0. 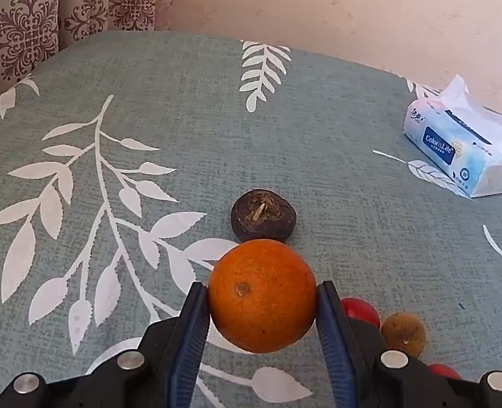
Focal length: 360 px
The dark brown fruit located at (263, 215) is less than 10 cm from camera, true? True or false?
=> false
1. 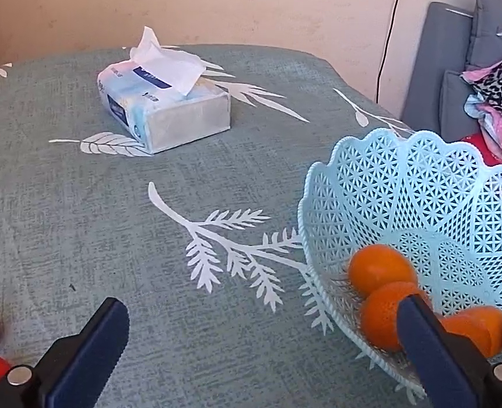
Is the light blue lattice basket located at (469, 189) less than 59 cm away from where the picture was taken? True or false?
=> true
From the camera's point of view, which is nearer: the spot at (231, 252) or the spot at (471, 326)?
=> the spot at (471, 326)
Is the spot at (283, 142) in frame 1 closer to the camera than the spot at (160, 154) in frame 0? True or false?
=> false
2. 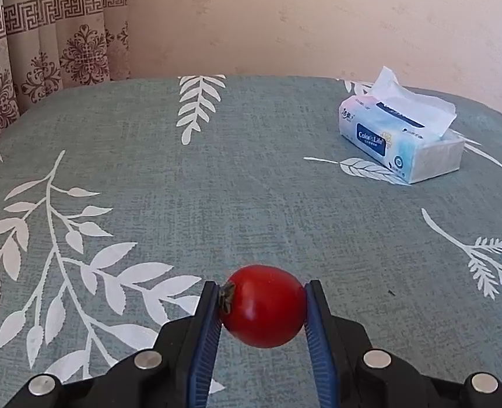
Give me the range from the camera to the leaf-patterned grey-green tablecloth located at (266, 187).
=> about 32.0 cm
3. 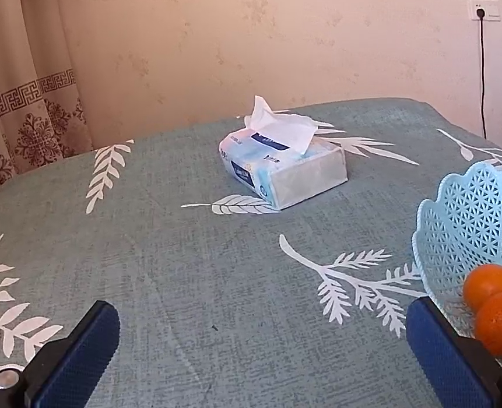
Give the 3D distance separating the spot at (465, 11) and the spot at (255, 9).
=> about 81.7 cm
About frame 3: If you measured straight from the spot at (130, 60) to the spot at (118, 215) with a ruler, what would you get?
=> about 82.8 cm
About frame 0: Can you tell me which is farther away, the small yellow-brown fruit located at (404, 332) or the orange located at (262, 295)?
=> the small yellow-brown fruit
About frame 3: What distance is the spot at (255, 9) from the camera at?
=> about 101.2 cm
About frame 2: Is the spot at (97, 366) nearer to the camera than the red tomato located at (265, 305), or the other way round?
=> the red tomato located at (265, 305)
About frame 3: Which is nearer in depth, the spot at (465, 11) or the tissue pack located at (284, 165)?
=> the tissue pack located at (284, 165)
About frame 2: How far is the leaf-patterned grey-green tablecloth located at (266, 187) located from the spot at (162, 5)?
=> about 90.7 cm
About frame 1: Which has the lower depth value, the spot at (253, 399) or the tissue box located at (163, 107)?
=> the spot at (253, 399)
